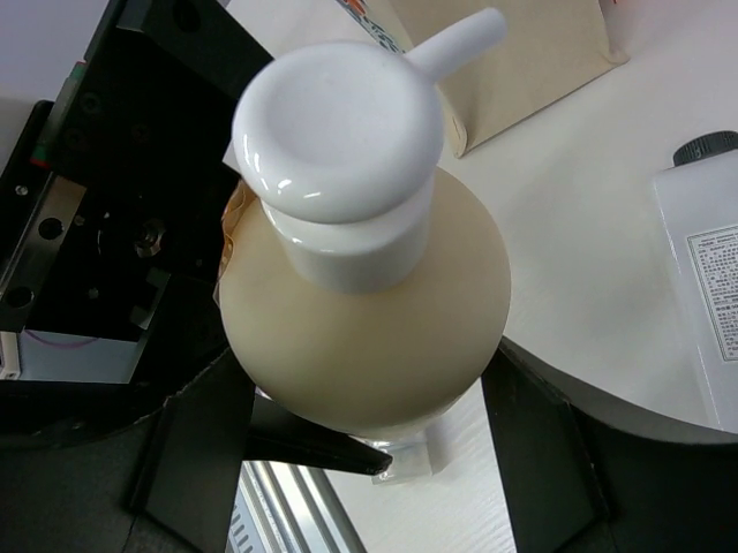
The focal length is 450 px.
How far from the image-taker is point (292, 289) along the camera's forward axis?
0.098 metres

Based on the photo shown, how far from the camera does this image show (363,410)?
0.103 metres

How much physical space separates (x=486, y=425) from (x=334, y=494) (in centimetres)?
16.1

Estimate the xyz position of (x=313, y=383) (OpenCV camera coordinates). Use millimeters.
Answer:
(-14, 23, 101)

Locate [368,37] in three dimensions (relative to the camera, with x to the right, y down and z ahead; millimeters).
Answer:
(-6, -278, 511)

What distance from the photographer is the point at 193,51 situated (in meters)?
0.120

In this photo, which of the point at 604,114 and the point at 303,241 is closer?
the point at 303,241

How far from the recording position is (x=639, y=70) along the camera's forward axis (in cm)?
34.0

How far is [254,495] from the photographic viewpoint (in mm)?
463

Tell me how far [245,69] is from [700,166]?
27.0 centimetres

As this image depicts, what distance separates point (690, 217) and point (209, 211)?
0.873ft

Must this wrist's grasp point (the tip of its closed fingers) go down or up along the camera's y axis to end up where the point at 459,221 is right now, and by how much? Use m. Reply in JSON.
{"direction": "up", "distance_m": 0.034}

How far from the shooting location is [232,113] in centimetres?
15.0

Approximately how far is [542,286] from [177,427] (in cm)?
31.1

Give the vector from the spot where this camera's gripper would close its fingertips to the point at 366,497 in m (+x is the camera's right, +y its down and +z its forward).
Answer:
(-0.005, 0.169, 0.244)

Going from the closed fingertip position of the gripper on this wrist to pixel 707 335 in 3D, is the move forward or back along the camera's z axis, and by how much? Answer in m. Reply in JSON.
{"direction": "forward", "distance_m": 0.097}

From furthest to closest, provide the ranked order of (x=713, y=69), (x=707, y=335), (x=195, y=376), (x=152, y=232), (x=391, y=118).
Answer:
(x=713, y=69), (x=707, y=335), (x=152, y=232), (x=195, y=376), (x=391, y=118)

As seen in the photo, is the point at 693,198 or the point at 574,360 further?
the point at 574,360

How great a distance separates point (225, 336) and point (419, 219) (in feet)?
0.419

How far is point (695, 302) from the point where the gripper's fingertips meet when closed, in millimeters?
211

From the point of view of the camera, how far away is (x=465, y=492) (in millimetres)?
347

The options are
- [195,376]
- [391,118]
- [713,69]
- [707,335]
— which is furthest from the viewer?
[713,69]

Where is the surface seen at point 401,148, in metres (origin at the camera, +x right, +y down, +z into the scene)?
(0.004, -0.019, 0.063)

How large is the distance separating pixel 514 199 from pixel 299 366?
317 mm

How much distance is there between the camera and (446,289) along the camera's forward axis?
101 mm

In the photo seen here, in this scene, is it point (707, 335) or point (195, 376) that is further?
point (707, 335)

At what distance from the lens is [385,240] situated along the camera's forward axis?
74mm
